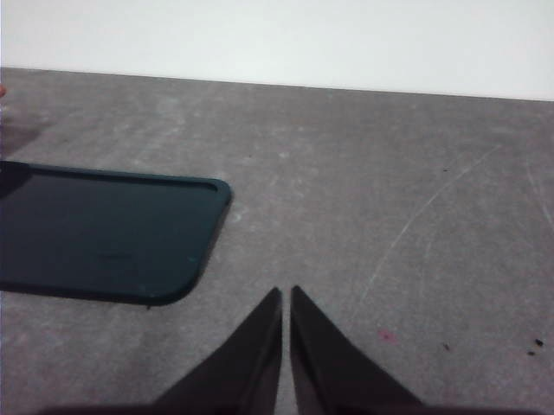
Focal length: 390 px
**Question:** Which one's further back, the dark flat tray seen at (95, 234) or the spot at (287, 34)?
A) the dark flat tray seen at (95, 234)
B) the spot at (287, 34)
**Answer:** B)

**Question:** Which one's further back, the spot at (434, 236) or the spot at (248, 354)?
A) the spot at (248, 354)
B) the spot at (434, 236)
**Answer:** B)

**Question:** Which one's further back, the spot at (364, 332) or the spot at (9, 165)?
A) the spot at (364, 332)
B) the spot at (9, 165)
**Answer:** B)

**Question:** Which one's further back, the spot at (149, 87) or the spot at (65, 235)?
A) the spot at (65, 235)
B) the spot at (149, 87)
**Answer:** B)

